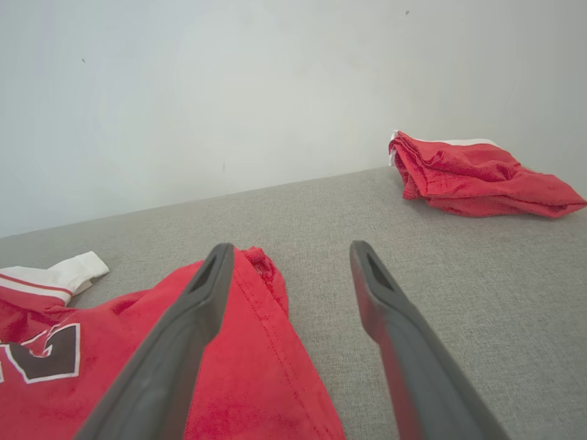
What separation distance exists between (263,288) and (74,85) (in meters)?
0.603

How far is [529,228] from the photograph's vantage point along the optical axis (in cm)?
27.1

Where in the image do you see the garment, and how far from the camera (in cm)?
(95, 348), 20.9 cm

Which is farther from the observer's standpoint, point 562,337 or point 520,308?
point 520,308

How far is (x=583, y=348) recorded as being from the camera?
6.56 inches

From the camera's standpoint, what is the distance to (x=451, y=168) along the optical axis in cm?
29.1

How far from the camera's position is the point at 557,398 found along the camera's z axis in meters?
0.147

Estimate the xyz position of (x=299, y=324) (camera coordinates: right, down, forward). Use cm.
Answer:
(0.5, 8.0, 22.4)

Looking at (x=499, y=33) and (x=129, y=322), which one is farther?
(x=499, y=33)

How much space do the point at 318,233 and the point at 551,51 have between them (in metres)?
0.566

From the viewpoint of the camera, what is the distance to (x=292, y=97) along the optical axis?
0.575 meters

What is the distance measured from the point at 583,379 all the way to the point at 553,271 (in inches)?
3.85

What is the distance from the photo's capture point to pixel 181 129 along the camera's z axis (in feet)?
2.001

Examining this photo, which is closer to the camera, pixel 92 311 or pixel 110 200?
pixel 92 311

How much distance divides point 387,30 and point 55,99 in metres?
0.634

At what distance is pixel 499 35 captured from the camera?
20.13 inches

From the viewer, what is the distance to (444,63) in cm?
53.7

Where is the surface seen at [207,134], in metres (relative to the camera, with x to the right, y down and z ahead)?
(-0.171, -0.170, 0.612)
